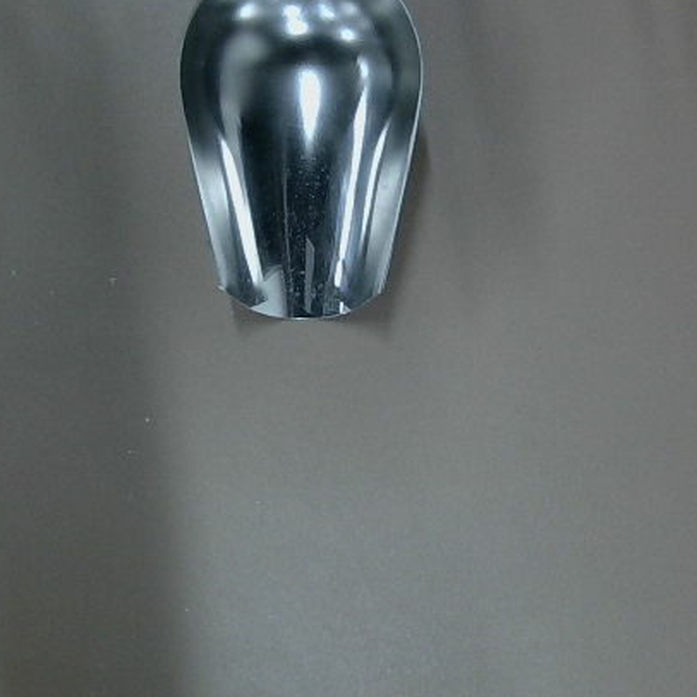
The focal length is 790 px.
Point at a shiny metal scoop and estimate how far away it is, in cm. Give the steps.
Position in the image: (299, 60)
Edges: (186, 114), (418, 114)
Size in the image = 418 - 186 = 232 px
Physical size: about 9.2 cm
Depth = focal length * physical size / size in the image = 790 * 9.2 / 232 = 31.3 cm
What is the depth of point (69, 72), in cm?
34.8
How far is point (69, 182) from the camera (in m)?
0.349
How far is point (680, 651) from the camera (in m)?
0.358
